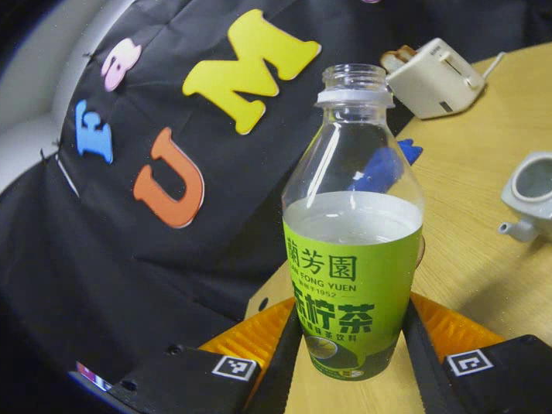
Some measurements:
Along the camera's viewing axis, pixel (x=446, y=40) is 15.8 inches out.
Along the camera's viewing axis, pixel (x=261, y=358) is 3.4 inches out.
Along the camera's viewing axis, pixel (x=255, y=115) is 24.4 inches out.
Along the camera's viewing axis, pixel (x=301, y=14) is 19.1 inches out.
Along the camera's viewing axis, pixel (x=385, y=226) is 3.3 inches out.
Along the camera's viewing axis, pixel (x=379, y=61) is 19.7 inches out.
